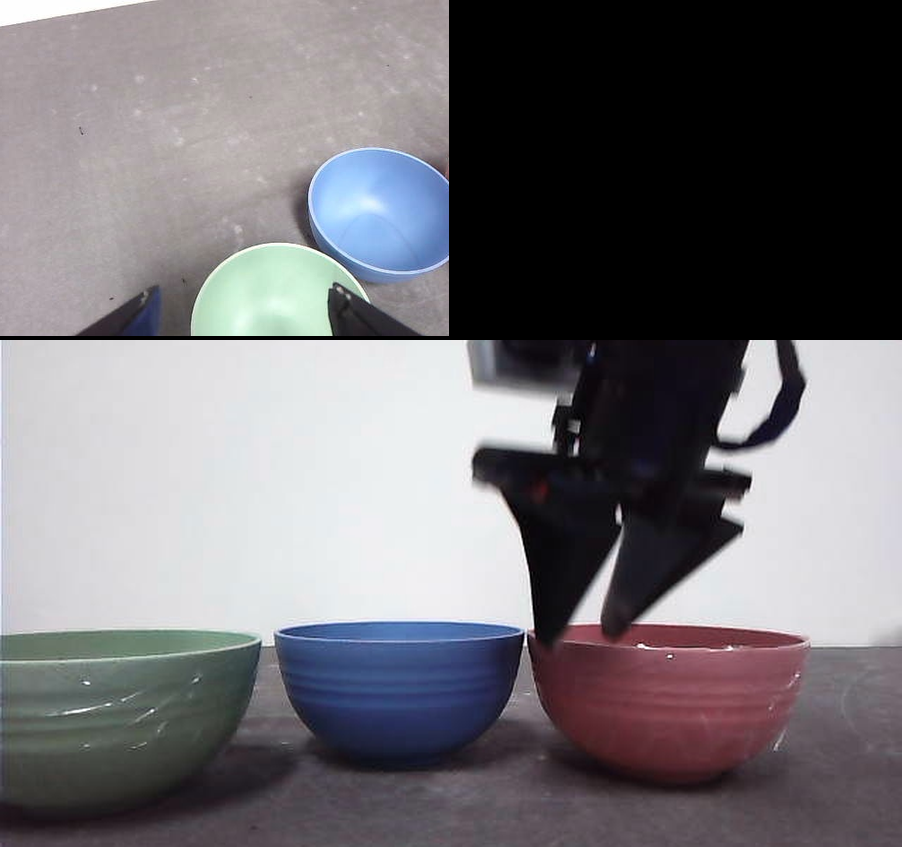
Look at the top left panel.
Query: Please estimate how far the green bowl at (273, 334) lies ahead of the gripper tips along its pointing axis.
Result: about 205 mm
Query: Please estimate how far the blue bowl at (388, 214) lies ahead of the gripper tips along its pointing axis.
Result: about 315 mm
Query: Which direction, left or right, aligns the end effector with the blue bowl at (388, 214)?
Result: right
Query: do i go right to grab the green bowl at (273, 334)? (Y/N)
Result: Y
